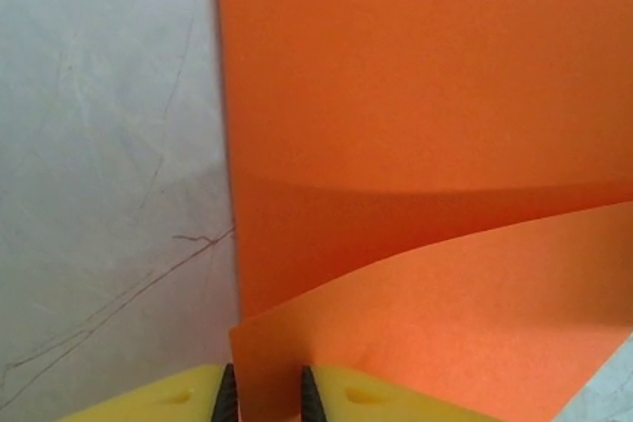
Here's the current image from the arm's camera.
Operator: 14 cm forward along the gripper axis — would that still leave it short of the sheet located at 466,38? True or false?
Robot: false
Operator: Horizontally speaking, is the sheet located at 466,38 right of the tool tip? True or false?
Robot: true
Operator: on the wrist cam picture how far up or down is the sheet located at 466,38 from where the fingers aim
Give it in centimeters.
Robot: up by 4.2 cm
